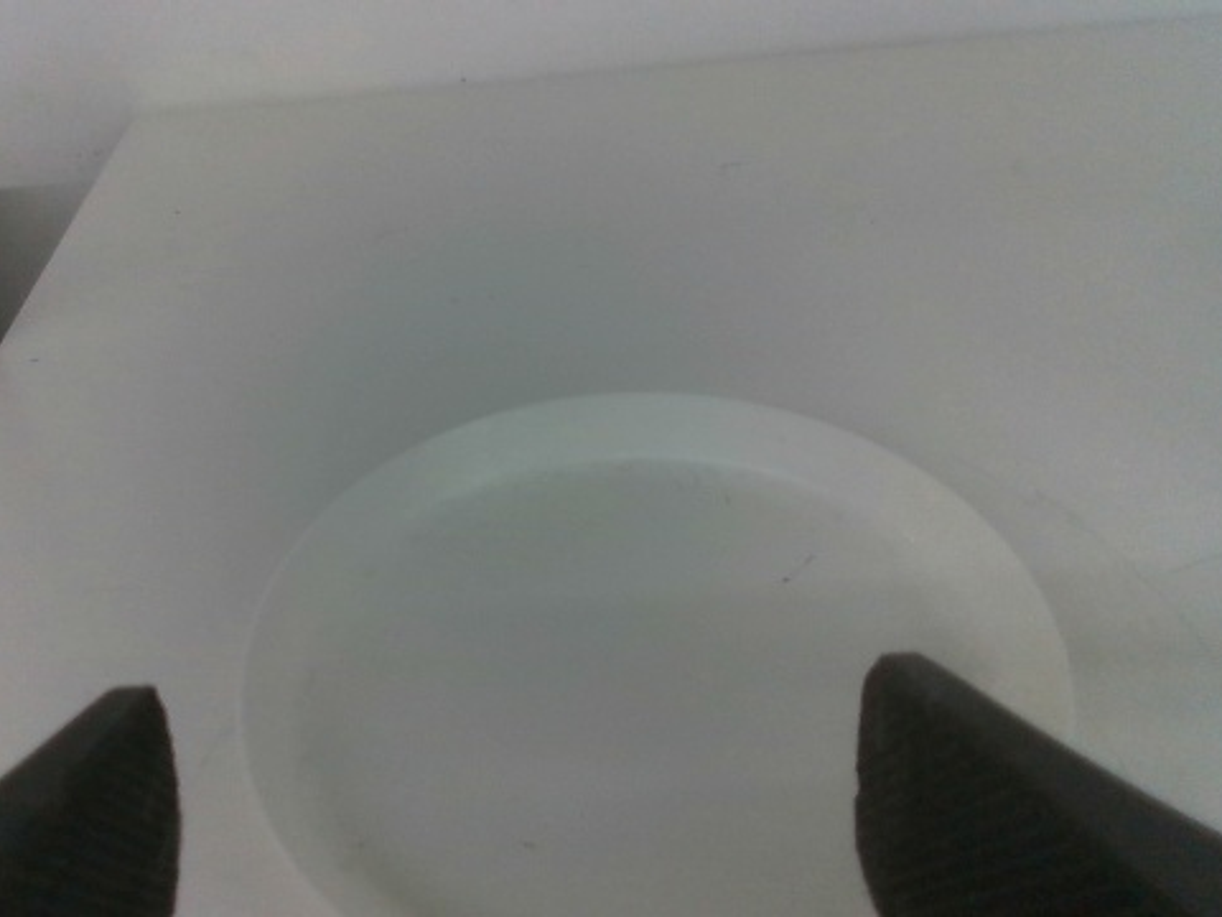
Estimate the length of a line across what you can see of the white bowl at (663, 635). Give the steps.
Actual size: about 18.6 cm
Edge pixels: (250, 655), (1062, 655)
Apparent size = 1062 - 250 = 812 px
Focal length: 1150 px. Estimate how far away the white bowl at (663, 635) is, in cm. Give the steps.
Distance = focal length * actual size / apparent size = 1150 * 18.6 / 812 = 26.3 cm
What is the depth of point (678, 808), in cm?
24.7
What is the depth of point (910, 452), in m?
0.339
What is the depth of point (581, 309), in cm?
42.2
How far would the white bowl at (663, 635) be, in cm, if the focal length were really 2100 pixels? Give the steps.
Distance = focal length * actual size / apparent size = 2100 * 18.6 / 812 = 48.1 cm
